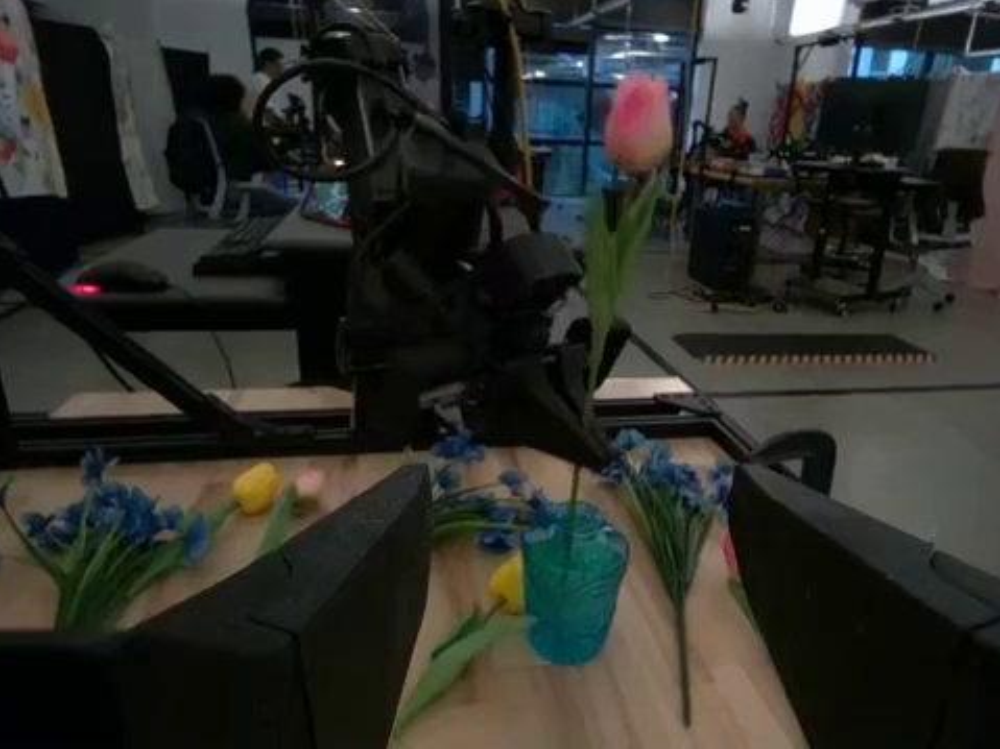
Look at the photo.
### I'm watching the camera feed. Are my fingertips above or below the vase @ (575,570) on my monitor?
above

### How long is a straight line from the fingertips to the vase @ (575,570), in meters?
0.317

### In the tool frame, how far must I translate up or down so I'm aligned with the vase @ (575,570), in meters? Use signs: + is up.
-0.198

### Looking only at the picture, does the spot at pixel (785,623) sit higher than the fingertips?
no

